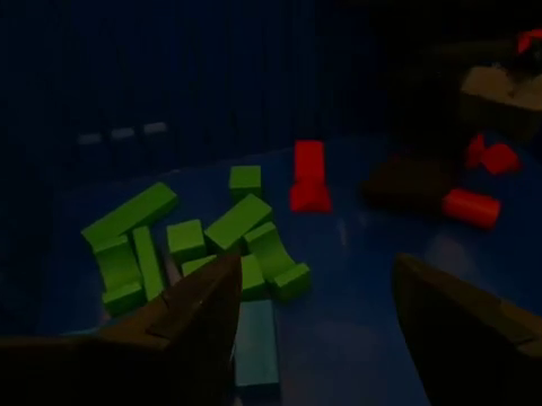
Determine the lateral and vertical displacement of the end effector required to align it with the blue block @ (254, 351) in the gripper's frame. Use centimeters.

left: 2.5; down: 12.7

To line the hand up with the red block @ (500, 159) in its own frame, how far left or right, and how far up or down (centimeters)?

right: 23.4; down: 3.8

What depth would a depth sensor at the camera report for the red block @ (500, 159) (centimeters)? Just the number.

39.5

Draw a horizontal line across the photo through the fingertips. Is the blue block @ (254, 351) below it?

yes

